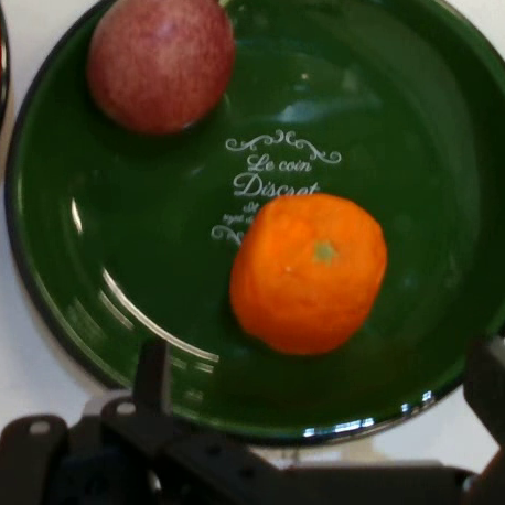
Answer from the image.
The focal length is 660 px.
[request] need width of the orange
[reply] The width of the orange is 2.2 inches.
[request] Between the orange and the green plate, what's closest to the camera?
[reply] The orange and the green plate differ in depth, and the closer of them is the orange.
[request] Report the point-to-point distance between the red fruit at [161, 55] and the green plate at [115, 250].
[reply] distance from the red fruit to the green plate is roughly 3.4 inches
